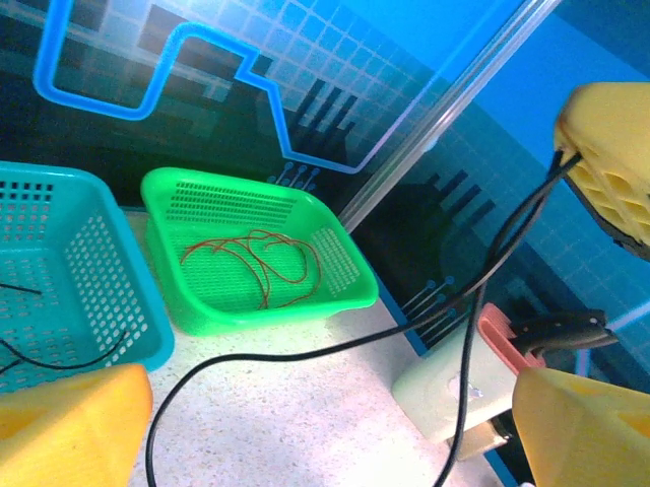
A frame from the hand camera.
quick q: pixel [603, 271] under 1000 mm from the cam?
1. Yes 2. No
1
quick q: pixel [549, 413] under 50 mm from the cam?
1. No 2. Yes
1
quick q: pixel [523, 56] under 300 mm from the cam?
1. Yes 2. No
2
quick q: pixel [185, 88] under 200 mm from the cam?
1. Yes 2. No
2
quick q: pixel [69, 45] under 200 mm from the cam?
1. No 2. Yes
1
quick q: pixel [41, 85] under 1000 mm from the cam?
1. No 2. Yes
2
